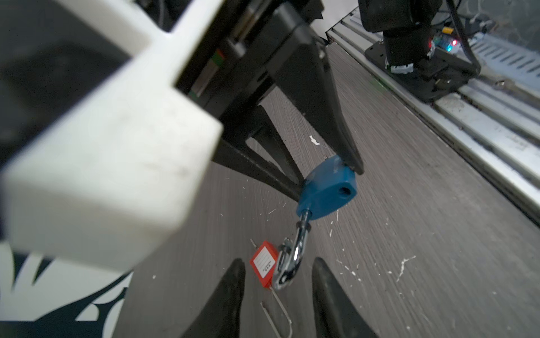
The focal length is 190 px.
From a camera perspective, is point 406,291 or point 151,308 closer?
point 406,291

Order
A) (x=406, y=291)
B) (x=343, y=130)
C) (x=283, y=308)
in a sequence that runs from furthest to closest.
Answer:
(x=283, y=308), (x=406, y=291), (x=343, y=130)

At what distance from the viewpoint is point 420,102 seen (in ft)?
0.952

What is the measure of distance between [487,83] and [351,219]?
245mm

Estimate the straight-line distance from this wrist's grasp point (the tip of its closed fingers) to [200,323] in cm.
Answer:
4.3

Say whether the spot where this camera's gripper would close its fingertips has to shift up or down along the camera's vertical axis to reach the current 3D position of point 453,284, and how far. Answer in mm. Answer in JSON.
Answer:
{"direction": "down", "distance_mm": 58}

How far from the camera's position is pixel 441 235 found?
0.201 meters

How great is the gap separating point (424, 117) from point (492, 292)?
0.214 m

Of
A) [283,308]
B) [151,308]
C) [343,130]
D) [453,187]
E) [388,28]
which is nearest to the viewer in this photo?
[343,130]

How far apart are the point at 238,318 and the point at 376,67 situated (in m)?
0.439

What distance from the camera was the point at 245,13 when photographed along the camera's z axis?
0.242ft

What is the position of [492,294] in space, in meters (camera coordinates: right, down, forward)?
(0.187, 0.108, 0.163)

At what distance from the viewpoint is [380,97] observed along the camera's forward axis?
0.339 m

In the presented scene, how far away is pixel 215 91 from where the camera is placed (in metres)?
0.090

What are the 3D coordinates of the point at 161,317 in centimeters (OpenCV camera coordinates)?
(-22.1, 27.7, 35.9)

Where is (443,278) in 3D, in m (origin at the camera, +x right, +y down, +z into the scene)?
(0.162, 0.107, 0.184)

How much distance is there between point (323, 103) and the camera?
0.278 feet

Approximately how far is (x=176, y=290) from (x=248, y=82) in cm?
43.8

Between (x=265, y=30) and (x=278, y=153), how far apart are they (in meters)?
0.083

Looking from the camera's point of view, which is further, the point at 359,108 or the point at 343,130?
the point at 359,108

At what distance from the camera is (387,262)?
0.213 metres

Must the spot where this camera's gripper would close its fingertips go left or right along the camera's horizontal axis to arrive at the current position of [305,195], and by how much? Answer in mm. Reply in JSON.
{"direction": "right", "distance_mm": 18}

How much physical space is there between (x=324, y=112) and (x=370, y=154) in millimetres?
240

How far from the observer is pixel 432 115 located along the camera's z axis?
27.0 centimetres

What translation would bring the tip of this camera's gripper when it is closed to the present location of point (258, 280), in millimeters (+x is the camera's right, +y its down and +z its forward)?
(-27, 119, 193)

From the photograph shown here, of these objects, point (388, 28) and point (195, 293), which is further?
point (195, 293)

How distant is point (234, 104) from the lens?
3.77 inches
